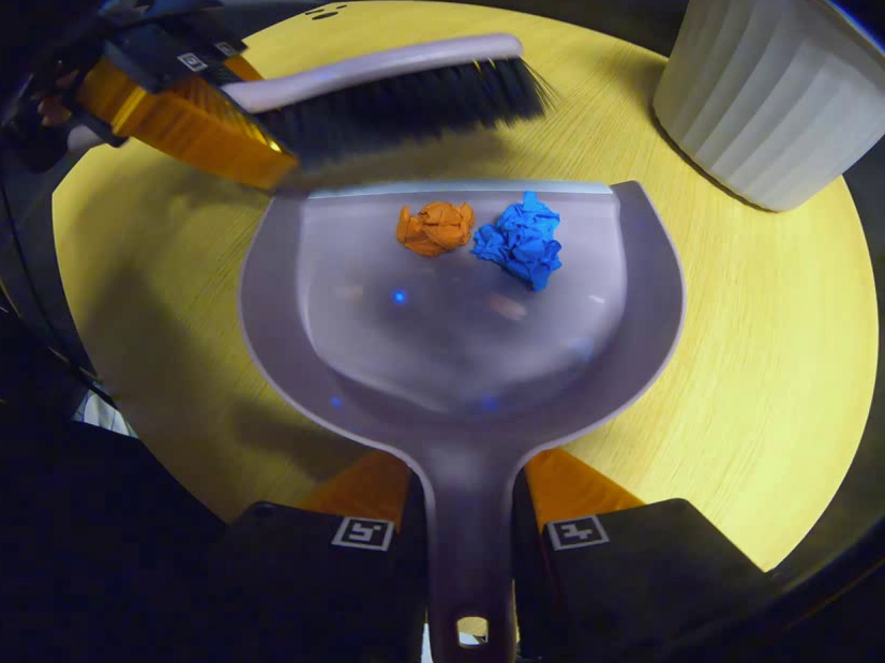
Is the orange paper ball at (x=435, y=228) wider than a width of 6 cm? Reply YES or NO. NO
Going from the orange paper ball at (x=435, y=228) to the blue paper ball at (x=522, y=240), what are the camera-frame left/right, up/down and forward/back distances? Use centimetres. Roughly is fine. right 4 cm, down 1 cm, forward 0 cm
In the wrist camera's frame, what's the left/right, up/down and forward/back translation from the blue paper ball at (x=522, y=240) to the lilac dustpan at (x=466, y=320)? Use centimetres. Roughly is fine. left 3 cm, down 4 cm, forward 0 cm
